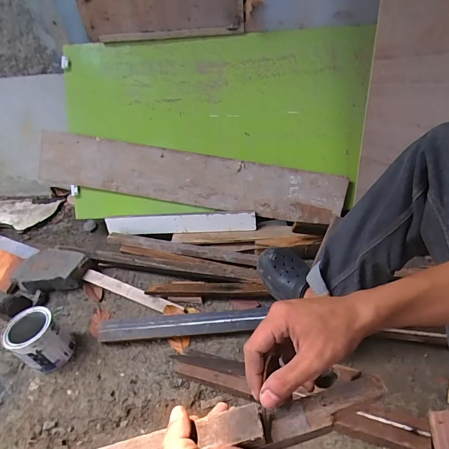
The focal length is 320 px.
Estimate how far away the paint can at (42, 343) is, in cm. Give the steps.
Endpoints: (15, 316), (64, 365)
Actual size ≈ 17.2 cm
Size in the image = √((64 - 15)² + (365 - 316)²) = 69 px
Distance from the camera = focal length · actual size / size in the image = 320 · 17.2 / 69 = 79.8 cm
